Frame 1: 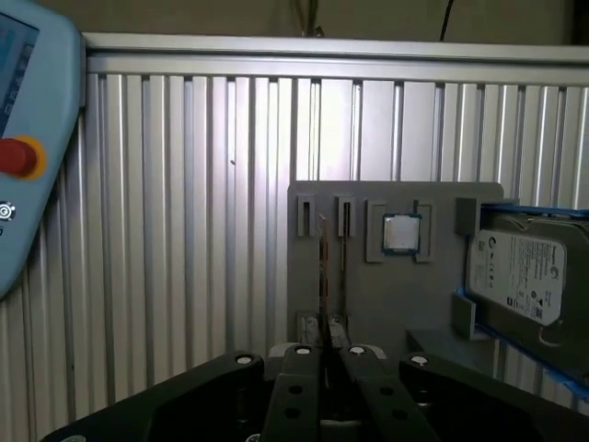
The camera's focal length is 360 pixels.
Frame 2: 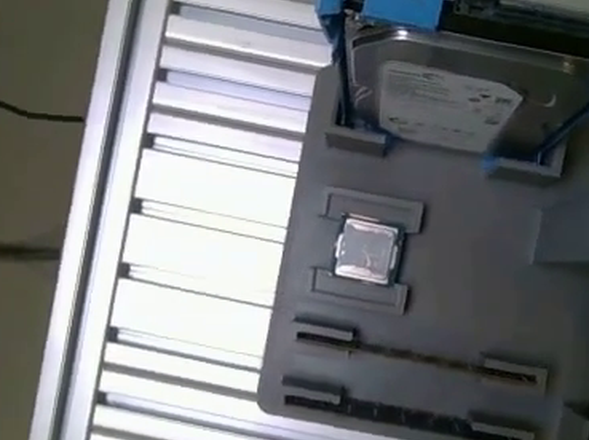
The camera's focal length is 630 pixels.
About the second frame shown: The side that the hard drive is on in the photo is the right.
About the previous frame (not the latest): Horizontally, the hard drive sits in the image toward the right.
